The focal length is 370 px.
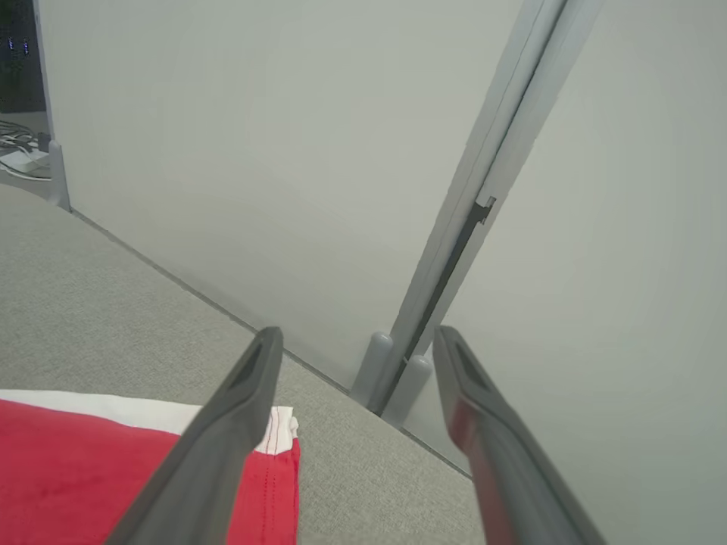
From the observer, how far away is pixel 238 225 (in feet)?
2.362

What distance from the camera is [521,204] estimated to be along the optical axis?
0.464 m

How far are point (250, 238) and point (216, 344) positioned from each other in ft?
1.364

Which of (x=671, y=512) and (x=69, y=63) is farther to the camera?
(x=69, y=63)

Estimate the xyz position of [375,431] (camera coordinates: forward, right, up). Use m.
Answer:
(0.300, 0.010, -0.132)

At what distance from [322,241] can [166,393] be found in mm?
401

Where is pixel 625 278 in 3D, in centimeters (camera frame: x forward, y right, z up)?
(42.8, 29.4, -0.8)

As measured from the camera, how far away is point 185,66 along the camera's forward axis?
0.660 meters

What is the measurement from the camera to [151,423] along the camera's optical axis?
23.4 cm

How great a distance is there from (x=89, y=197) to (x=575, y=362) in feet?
3.682

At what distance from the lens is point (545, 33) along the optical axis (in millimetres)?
405

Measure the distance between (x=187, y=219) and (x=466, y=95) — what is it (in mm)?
604

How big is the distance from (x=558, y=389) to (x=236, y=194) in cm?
61.3

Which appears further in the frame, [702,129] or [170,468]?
[702,129]

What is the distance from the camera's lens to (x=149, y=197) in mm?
840

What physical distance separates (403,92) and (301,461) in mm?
442

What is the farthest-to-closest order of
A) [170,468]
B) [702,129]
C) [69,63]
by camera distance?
[69,63]
[702,129]
[170,468]

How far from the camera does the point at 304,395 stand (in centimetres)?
30.8

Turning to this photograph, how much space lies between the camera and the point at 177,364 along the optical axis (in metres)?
0.292

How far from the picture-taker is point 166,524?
50 mm

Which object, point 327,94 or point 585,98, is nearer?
point 585,98

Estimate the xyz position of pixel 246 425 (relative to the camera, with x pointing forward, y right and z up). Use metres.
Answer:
(0.074, -0.024, -0.031)

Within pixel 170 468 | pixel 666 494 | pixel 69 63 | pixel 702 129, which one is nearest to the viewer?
pixel 170 468
